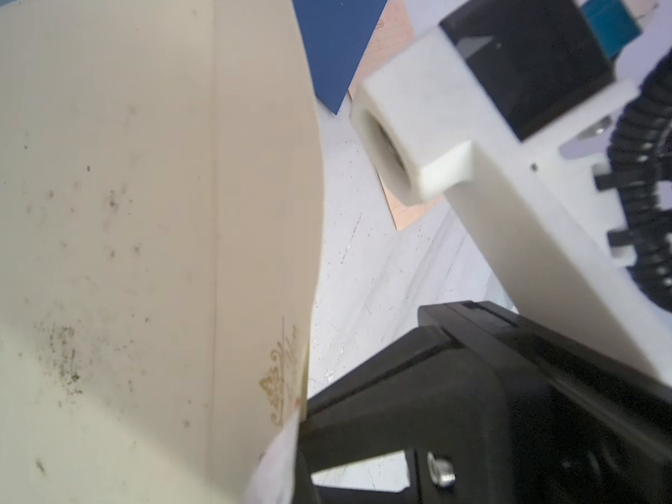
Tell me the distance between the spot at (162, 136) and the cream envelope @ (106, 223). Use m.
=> 0.031
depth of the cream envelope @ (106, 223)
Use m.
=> 0.097
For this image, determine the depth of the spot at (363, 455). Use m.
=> 0.094
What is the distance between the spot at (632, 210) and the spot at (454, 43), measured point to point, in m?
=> 0.062
